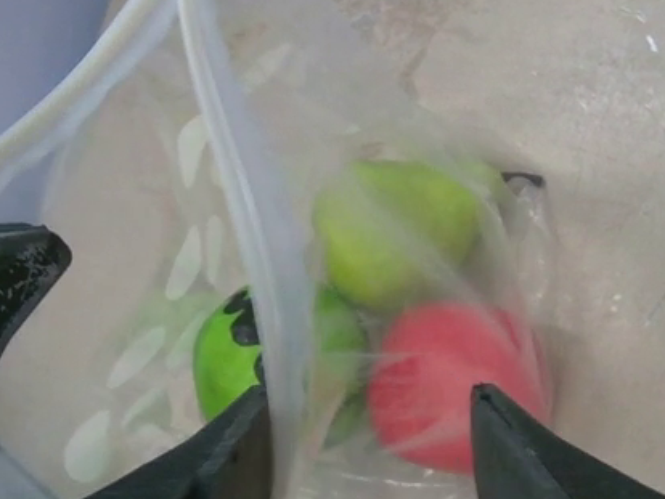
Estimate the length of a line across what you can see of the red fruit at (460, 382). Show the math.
Physical size: about 6.7 cm
Edges: (446, 471), (473, 305)
Size in the image = sqrt((473 - 446)^2 + (471 - 305)^2) = 168 px
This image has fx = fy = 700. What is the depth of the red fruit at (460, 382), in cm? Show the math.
Depth = focal length * physical size / size in the image = 700 * 6.7 / 168 = 27.9 cm
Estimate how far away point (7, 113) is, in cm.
53.6
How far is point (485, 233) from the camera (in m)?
0.331
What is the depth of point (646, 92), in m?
0.313
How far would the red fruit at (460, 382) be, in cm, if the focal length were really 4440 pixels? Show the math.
Depth = focal length * physical size / size in the image = 4440 * 6.7 / 168 = 177.1 cm
